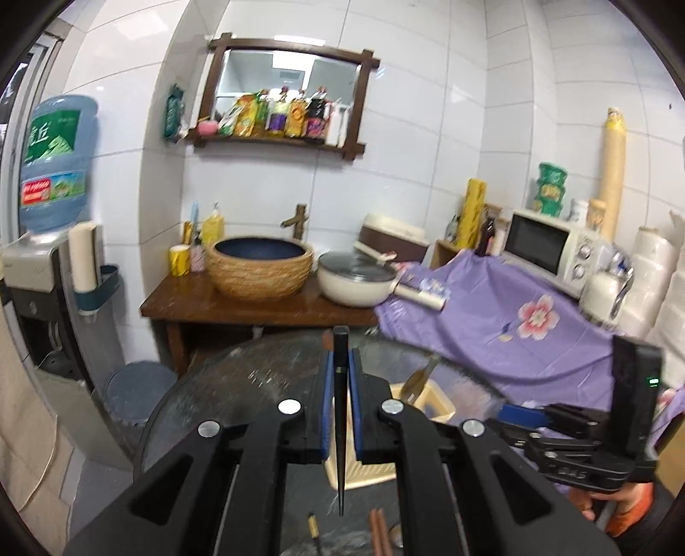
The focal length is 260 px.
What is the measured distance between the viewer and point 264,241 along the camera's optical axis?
1.049m

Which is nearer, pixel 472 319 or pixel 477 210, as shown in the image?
pixel 472 319

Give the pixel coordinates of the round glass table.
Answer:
[240,385]

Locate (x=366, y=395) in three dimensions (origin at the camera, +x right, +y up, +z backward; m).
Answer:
(0.009, -0.038, -0.088)

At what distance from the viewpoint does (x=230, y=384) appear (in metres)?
0.483

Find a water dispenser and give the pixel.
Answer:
(52, 171)

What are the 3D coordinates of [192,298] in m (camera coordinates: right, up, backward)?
(-0.499, -0.030, -0.779)

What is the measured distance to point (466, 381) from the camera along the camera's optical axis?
1.938ft

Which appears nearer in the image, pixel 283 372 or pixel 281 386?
pixel 281 386

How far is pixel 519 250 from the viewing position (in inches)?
36.57

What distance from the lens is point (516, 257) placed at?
948 mm

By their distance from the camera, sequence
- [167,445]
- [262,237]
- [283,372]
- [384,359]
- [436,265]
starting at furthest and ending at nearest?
[436,265]
[262,237]
[384,359]
[283,372]
[167,445]

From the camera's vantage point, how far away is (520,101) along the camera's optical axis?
84.6cm

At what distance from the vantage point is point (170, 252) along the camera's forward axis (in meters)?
0.884

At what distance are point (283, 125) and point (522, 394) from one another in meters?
1.297

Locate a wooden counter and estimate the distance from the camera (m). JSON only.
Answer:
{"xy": [256, 308], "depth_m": 0.793}

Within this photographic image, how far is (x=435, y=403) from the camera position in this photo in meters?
0.321

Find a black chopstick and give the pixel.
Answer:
[341,411]

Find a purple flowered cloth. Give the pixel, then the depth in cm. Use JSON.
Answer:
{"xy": [514, 325], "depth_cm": 79.7}

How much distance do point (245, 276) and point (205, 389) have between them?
15.09 inches

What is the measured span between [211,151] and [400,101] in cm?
91.1

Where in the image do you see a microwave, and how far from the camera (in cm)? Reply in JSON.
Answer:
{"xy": [548, 248], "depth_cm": 77.9}

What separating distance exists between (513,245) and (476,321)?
418 mm
